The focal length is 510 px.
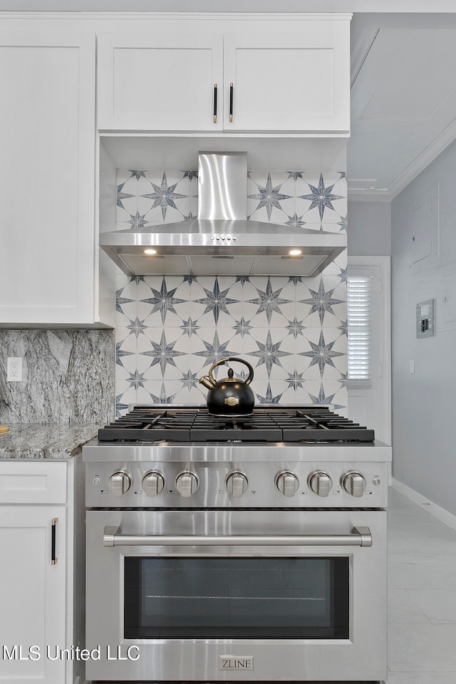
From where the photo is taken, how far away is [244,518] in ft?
5.03

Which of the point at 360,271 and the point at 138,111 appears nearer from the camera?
the point at 138,111

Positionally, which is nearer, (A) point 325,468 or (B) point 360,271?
(A) point 325,468

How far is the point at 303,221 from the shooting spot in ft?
7.76

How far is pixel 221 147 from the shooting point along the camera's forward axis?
83.4 inches

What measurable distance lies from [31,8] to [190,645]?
2.35m

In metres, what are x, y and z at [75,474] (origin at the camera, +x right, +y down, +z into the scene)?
(-0.47, 0.41, 1.58)

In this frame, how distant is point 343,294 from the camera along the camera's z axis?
7.76 ft

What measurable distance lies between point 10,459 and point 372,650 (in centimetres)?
123

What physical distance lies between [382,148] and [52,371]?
292 cm

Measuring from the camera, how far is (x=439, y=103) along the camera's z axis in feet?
10.4

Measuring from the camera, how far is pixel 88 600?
1.53 meters

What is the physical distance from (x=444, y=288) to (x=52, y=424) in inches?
111

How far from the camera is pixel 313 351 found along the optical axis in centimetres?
235

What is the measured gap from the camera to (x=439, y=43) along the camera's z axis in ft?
8.22

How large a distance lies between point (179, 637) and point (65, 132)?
181cm

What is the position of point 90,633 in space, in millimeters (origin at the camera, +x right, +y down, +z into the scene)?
(-410, 866, 1524)

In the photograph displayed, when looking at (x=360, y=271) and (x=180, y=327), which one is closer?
(x=180, y=327)

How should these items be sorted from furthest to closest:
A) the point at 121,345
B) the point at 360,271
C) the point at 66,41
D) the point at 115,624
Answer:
the point at 360,271
the point at 121,345
the point at 66,41
the point at 115,624

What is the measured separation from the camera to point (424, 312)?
399cm

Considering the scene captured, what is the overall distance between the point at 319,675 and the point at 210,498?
0.61m

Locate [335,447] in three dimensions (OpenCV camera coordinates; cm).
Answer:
(32, 31, 152)

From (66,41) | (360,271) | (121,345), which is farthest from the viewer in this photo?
(360,271)
